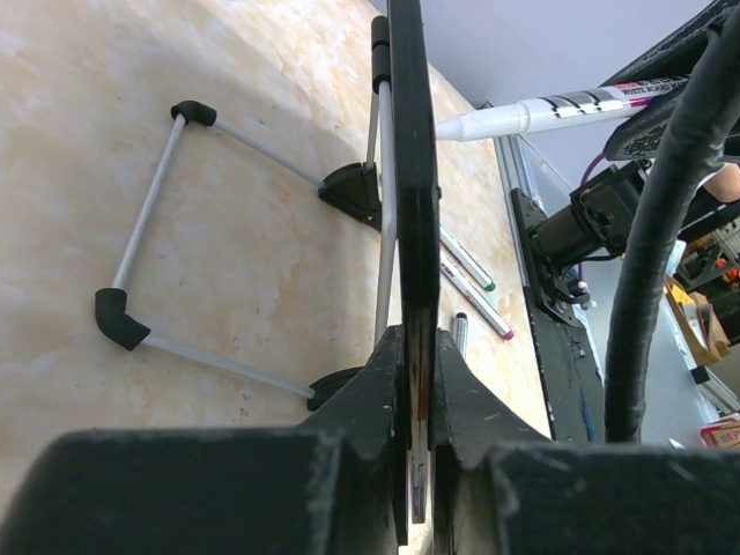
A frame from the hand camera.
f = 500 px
what is distance of the spot at [231, 39] to the camera
=> about 14.5 inches
How far apart, point to point, are the spot at [413, 49] and the spot at [522, 111]?
=> about 2.8 inches
Which is the more distant of the spot at [413, 49] and the spot at [140, 251]?
=> the spot at [140, 251]
Please estimate how far the spot at [140, 251] lies from the spot at [231, 39].
=> about 8.3 inches
Which object, the spot at [584, 439] or the spot at [710, 409], has more distance to the camera?
=> the spot at [710, 409]
What's the camera's distance to the spot at [182, 42]?
=> about 12.8 inches
From the camera, how far is the spot at [522, 111]?
=> about 5.6 inches
